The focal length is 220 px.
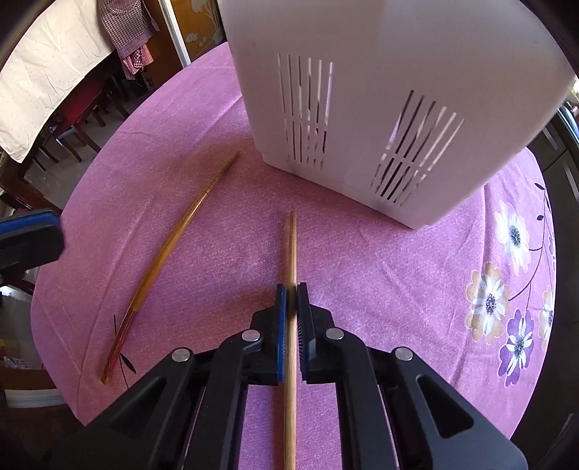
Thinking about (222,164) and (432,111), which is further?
(222,164)

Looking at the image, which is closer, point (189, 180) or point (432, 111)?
point (432, 111)

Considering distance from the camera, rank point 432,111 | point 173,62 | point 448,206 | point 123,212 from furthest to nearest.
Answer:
1. point 173,62
2. point 123,212
3. point 448,206
4. point 432,111

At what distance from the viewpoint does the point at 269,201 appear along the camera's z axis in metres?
0.151

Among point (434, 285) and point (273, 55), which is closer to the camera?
point (273, 55)

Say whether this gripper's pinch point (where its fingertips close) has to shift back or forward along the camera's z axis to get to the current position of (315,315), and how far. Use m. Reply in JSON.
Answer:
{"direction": "back", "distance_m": 0.036}

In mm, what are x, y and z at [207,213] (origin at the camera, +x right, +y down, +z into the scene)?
(-57, -18, 151)

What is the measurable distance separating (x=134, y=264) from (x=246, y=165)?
0.386 ft

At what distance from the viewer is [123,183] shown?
168 millimetres

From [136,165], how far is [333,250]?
0.198m

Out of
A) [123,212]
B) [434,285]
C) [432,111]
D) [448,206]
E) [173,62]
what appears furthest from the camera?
[173,62]

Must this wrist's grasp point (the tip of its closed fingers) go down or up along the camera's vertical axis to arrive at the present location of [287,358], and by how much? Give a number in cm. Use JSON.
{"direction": "down", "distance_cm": 3.0}

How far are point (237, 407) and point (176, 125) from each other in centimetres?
23.9

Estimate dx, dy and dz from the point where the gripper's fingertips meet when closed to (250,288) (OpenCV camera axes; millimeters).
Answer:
(-24, -6, 3)

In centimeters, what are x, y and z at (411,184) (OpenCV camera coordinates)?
(6.4, -2.8, 10.0)

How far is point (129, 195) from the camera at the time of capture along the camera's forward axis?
0.163 metres

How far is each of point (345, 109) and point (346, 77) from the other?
0.055 feet

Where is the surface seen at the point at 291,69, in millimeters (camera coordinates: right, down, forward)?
(2, -69, 73)

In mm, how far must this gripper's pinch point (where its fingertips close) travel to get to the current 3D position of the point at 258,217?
58

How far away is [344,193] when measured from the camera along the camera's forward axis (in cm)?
14.6

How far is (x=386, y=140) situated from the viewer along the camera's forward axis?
8.5 centimetres

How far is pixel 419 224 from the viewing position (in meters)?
0.128

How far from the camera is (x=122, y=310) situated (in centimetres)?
12.9

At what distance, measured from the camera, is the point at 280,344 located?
0.256 ft

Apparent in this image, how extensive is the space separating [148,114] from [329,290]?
0.919ft

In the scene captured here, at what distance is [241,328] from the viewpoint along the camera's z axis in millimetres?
124

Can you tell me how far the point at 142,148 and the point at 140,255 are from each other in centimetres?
12.1
